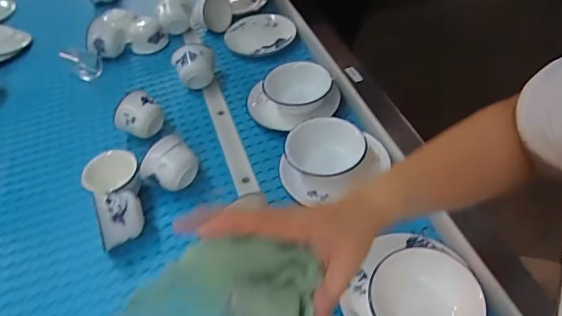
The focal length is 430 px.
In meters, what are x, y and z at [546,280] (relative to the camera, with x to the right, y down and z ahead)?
(0.312, 0.144, 0.500)

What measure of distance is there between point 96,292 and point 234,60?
0.489 m

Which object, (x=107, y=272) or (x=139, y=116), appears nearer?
(x=107, y=272)

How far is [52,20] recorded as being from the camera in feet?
3.412

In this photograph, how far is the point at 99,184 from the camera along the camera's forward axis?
60.3cm

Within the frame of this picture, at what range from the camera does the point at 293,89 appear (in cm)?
70.1

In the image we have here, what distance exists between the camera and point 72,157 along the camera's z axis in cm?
71.0

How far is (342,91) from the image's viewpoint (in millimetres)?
712

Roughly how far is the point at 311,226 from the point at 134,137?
484 mm

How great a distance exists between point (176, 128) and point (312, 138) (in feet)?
0.859

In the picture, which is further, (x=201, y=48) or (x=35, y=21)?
(x=35, y=21)

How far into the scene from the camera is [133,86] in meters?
0.826

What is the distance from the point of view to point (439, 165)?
39.7 cm

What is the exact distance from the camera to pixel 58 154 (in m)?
0.719

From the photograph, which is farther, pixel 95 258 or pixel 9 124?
pixel 9 124

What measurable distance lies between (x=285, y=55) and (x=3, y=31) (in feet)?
2.119

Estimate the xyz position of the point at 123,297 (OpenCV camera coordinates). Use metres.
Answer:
(-0.192, 0.170, 0.518)

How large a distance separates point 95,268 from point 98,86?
42.0cm

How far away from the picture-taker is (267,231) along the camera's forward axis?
11.84 inches

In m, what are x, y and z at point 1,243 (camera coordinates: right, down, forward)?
(-0.392, 0.120, 0.598)

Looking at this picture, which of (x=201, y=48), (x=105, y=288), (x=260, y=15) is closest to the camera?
(x=105, y=288)

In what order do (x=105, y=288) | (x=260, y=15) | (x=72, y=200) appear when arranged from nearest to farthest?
(x=105, y=288) < (x=72, y=200) < (x=260, y=15)
